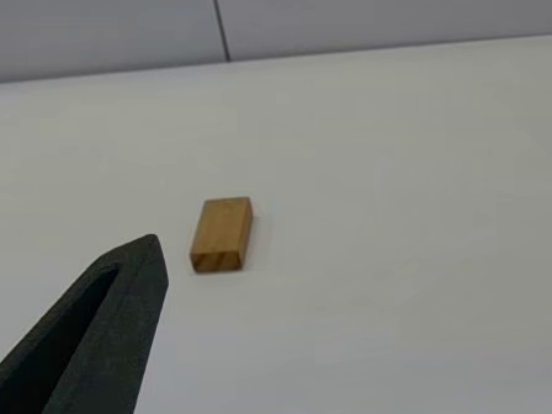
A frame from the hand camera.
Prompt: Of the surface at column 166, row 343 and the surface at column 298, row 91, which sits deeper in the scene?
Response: The surface at column 298, row 91.

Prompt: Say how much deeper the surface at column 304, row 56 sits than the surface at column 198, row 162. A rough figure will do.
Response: 13 cm.

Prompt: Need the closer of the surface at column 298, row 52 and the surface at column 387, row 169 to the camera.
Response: The surface at column 387, row 169.

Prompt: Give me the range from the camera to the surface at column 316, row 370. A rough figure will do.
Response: 38 cm.

